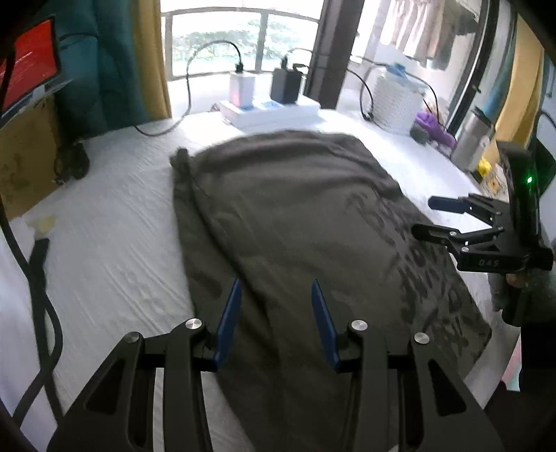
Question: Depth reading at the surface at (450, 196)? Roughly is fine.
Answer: 29 centimetres

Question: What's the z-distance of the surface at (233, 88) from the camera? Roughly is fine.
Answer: 29 centimetres

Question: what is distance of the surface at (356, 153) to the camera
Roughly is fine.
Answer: 28 centimetres

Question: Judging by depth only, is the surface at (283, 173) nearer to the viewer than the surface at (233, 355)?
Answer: no

